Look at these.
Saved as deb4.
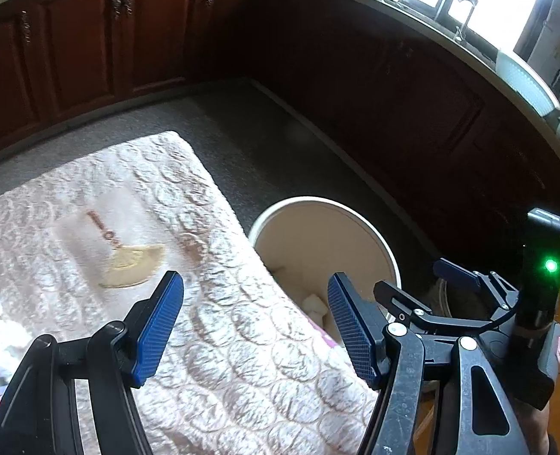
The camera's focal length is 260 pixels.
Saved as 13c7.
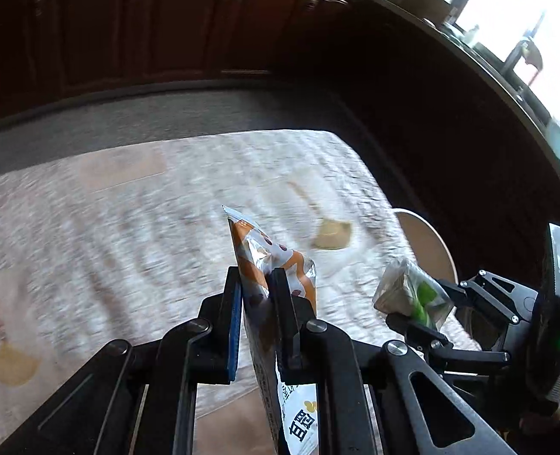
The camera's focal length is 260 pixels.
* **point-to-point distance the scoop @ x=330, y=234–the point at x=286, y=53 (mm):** 1339
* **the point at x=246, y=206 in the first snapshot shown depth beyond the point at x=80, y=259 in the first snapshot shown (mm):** 794
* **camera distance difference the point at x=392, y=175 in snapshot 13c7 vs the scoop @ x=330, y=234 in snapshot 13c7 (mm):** 1067
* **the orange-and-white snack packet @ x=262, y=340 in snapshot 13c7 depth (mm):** 104
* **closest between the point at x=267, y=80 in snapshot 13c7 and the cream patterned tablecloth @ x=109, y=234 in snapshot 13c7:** cream patterned tablecloth @ x=109, y=234 in snapshot 13c7
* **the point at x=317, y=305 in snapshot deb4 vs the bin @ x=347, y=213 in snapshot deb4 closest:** bin @ x=347, y=213 in snapshot deb4
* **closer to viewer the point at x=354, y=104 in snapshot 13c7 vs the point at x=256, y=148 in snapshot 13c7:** point at x=256, y=148 in snapshot 13c7
